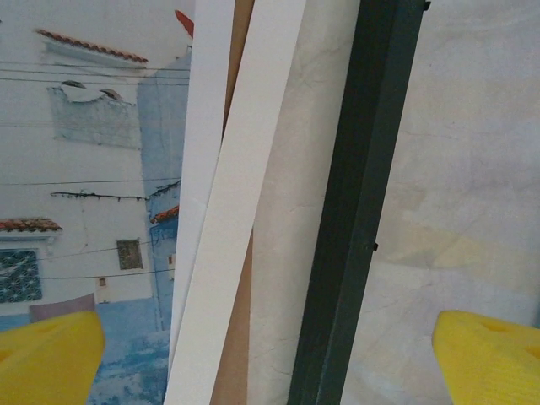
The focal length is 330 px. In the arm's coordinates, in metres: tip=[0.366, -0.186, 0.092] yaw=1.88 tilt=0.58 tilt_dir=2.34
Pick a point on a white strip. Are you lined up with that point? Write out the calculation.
White strip: at (276, 18)
Going straight down, the gripper lands at: (190, 253)
Offset right in the image ~ 0.042 m
Offset up in the image ~ 0.103 m
Image right, in the arm's axes = (cos(yaw), sin(yaw)) = (cos(1.88), sin(1.88)) = (-0.304, 0.953)
Image up, in the arm's axes = (-sin(yaw), cos(yaw)) = (-0.953, -0.304)
Move = offset right * image right + offset up * image up = 0.042 * (-0.304, 0.953) + 0.103 * (-0.953, -0.304) = (-0.111, 0.009) m
Goal = tip + move = (0.366, -0.186) + (-0.111, 0.009) = (0.255, -0.177) m
Distance to move = sqrt((-0.111)**2 + 0.009**2) = 0.111 m
Lined up (within 0.02 m)? 0.111 >= 0.02, so no
